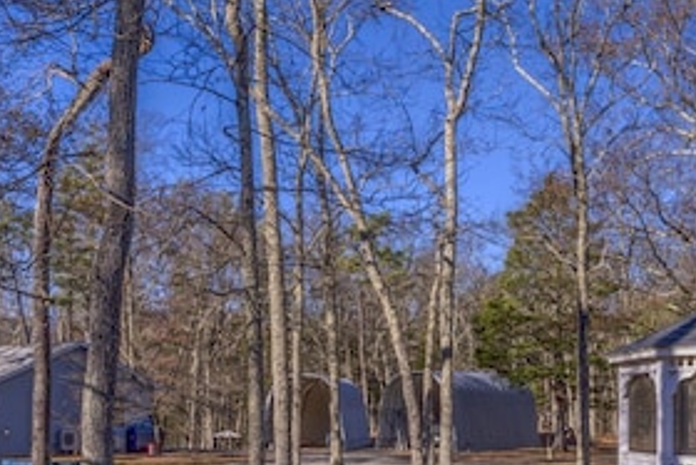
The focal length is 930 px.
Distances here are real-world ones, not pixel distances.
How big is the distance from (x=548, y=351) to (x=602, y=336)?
222 centimetres

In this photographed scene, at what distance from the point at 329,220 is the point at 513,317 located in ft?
55.1

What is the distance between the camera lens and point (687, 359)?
10.6 meters

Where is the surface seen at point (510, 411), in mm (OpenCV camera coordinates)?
(6653, 7381, 37806)

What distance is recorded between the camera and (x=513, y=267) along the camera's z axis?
33861 mm

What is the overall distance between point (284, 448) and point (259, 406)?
197 centimetres

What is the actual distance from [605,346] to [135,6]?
2918 centimetres

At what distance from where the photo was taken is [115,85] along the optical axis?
28.2 feet

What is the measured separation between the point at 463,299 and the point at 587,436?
73.5 feet

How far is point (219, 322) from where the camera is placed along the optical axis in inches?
1370

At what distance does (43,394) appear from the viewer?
455 inches

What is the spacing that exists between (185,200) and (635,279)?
59.9ft

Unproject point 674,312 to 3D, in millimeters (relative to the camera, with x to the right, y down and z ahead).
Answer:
(9045, 2271, 26120)

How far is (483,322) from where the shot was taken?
116 ft

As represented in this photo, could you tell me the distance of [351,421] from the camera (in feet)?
118

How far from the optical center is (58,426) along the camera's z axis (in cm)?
2925

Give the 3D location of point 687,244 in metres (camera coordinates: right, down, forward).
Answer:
(6.64, 0.30, 18.64)

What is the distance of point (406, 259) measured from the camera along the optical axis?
33.7 metres
